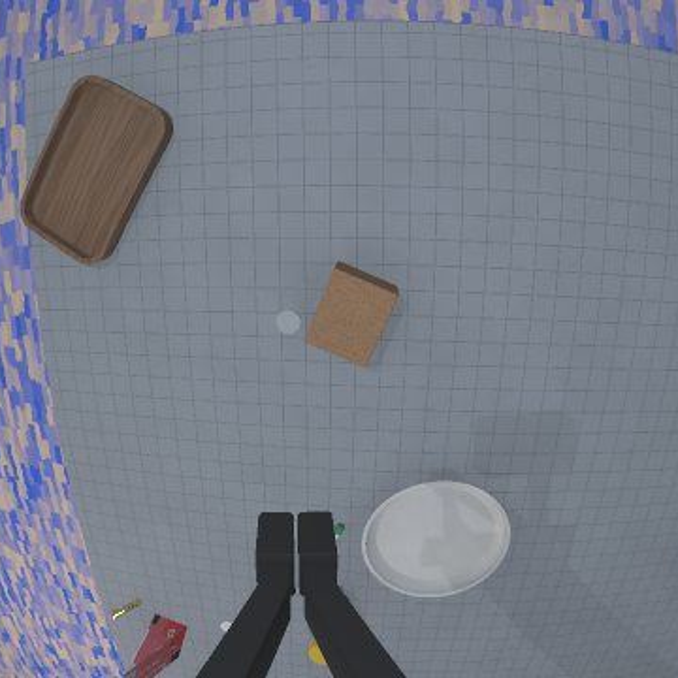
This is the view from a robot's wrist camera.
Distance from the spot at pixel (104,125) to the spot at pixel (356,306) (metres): 0.27
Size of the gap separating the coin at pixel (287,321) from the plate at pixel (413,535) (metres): 0.17
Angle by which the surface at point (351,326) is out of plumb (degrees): 90
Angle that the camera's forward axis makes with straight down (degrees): 17
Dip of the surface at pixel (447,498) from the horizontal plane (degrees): 1
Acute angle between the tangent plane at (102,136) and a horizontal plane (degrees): 0
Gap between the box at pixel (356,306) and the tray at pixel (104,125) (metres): 0.17
